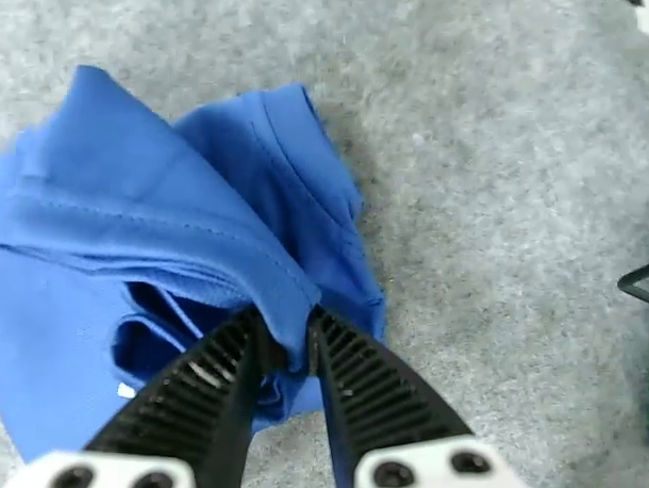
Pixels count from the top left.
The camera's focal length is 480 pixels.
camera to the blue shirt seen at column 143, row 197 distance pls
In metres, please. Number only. 0.122
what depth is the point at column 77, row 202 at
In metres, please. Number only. 0.120
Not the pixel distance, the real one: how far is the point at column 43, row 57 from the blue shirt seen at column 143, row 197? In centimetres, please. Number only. 12.3
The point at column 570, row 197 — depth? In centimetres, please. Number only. 21.6
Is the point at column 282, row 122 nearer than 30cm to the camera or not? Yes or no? yes
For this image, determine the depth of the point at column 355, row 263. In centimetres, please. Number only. 18.0
